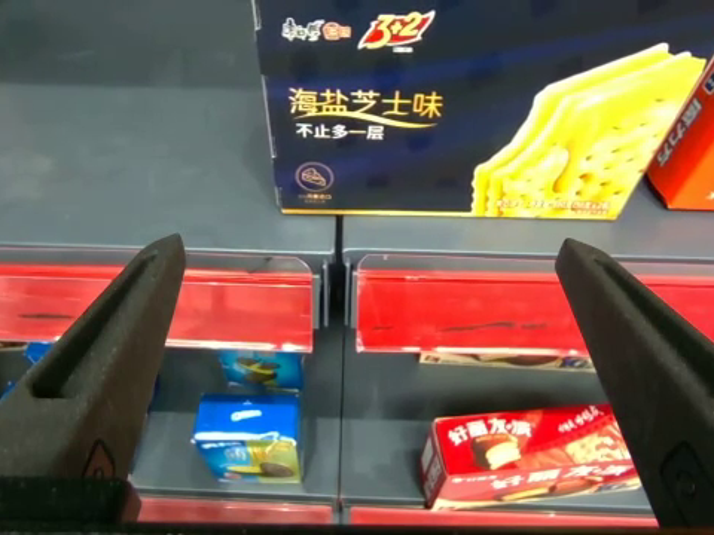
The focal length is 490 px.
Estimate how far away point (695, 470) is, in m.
0.075
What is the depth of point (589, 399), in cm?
57.0
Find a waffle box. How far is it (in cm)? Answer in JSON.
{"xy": [476, 109], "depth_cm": 18.5}
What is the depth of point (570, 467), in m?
0.432
